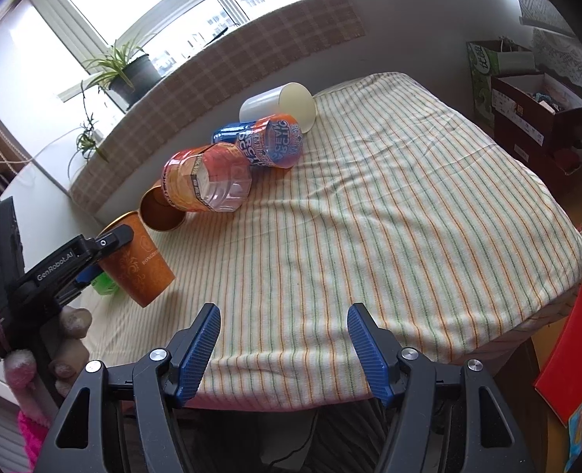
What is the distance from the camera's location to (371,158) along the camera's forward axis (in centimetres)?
21.9

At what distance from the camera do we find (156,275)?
0.207 m

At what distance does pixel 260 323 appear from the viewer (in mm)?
175

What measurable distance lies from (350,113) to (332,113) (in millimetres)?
25

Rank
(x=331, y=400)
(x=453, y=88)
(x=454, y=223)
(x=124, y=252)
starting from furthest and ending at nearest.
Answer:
(x=453, y=88)
(x=124, y=252)
(x=454, y=223)
(x=331, y=400)

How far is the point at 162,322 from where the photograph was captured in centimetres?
22.8

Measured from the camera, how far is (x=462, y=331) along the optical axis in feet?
0.342

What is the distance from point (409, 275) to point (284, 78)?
466 millimetres

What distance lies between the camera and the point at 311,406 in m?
0.126

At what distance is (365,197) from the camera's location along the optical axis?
0.196 meters

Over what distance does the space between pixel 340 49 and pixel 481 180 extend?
1.371ft

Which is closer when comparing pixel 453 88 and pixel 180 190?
pixel 180 190

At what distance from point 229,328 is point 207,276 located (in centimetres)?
7.1

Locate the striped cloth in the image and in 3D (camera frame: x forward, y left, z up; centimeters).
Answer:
(405,204), at (17.2, -9.1, 2.6)

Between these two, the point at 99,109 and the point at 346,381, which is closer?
the point at 346,381

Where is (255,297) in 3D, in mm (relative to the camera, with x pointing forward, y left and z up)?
(192, 30, -51)

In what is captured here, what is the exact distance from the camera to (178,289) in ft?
0.809

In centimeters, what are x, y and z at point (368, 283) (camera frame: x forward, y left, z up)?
(15.4, -5.2, -3.1)
